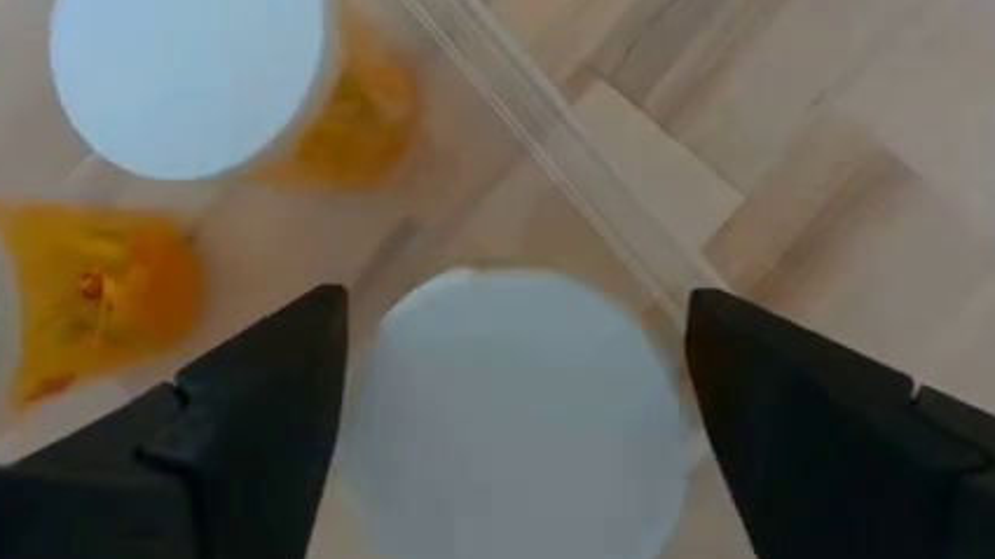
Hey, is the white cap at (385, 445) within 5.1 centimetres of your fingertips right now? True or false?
true
